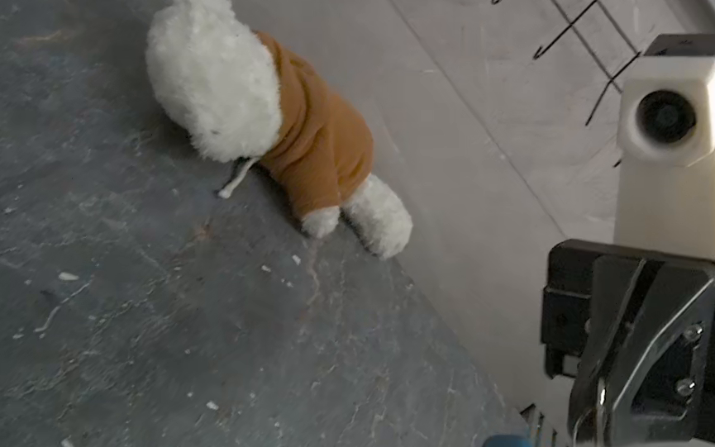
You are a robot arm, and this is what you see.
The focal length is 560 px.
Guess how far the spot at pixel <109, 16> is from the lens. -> Maybe 604 mm.
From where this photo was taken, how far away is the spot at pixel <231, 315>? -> About 445 mm.
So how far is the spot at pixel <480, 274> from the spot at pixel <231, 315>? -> Approximately 385 mm.
